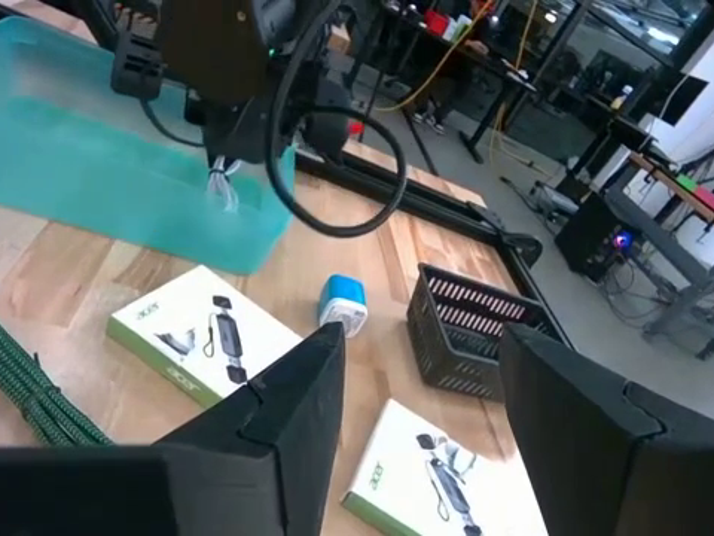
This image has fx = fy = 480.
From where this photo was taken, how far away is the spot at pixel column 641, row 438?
Depth: 0.06 meters.

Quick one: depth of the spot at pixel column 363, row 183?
Roughly 0.62 meters.

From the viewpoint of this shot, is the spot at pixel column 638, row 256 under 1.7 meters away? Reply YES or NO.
NO.

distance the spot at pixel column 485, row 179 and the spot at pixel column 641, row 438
I'd say 4.23 meters.

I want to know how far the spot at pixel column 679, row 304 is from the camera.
I'd say 2.85 meters.

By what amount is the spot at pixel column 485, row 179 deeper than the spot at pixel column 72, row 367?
Looks like 3.81 meters.

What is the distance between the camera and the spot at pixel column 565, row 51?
4.47 meters, roughly.

